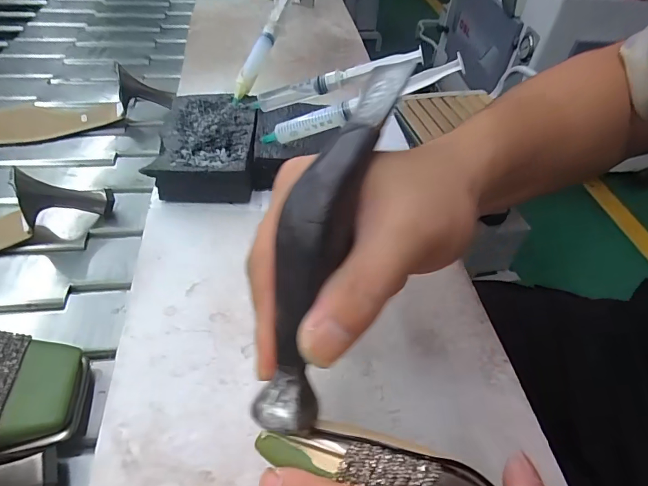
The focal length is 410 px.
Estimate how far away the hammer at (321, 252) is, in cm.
16.9
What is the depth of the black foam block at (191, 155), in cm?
37.6
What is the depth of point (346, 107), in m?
0.315
